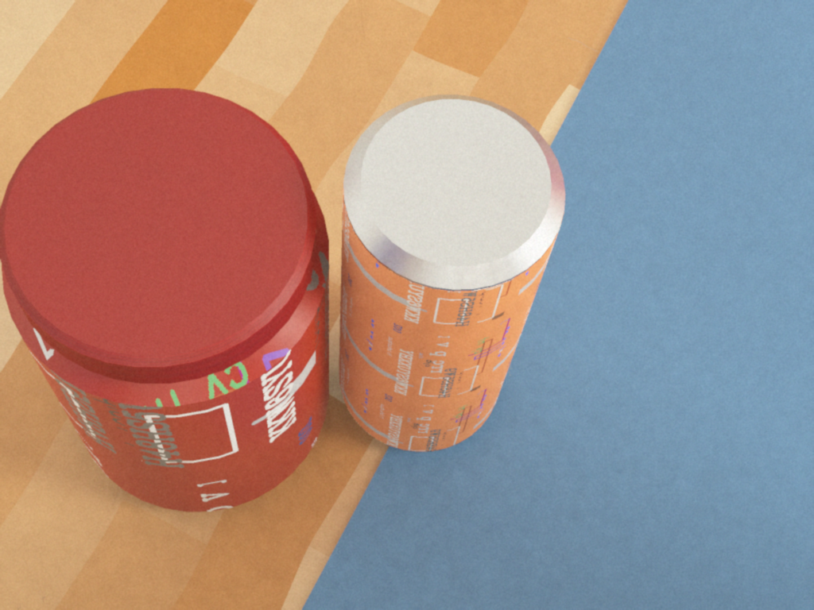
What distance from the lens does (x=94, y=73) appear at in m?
0.46

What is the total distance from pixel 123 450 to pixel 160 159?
0.278 ft

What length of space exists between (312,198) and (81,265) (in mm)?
57

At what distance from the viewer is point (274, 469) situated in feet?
1.24

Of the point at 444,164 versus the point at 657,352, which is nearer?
the point at 444,164

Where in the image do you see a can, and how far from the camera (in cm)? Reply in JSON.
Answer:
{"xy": [440, 264], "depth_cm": 28.6}

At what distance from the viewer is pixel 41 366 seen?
311mm

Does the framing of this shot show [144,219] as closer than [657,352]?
Yes

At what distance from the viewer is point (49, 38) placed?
1.525 ft

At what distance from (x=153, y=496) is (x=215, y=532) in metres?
0.03

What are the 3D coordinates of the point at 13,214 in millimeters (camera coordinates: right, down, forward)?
(-93, -21, 296)

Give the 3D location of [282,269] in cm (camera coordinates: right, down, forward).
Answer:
(-2.9, -0.8, 29.4)

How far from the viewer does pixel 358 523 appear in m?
0.40

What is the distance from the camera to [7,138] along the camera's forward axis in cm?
44.7

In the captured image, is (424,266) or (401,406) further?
(401,406)

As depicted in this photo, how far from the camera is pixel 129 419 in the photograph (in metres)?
0.31

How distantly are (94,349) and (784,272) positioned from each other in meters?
0.26

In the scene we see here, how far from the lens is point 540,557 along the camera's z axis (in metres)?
0.40
